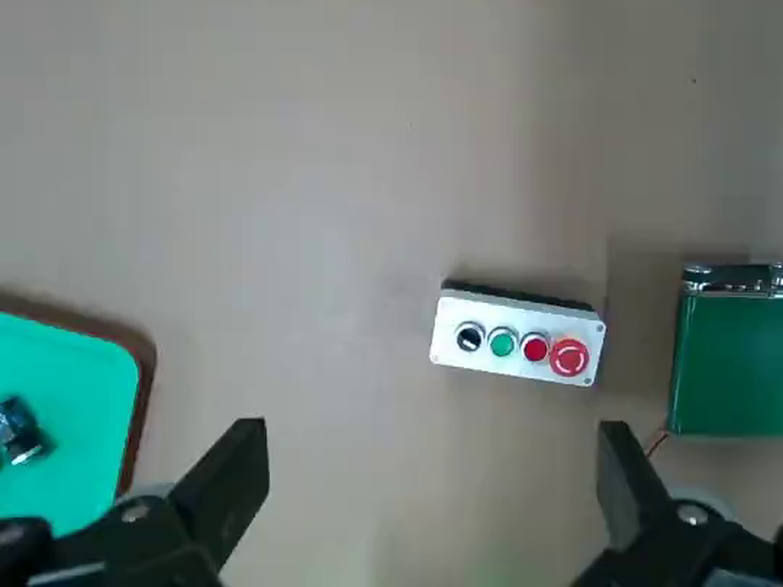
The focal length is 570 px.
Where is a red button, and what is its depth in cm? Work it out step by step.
Position in the image: (569, 354)
Opposite edges: (563, 376), (575, 340)
Apparent span = sqrt((575 - 563)^2 + (376 - 340)^2) = 38 px
True span ≈ 3.7 cm
Distance = focal length * true span / apparent span = 570 * 3.7 / 38 = 55.5 cm
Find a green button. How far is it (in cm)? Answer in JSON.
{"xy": [500, 341], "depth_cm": 55.5}
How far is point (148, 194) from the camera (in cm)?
60.0
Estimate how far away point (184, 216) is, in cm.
60.5
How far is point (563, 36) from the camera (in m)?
0.58
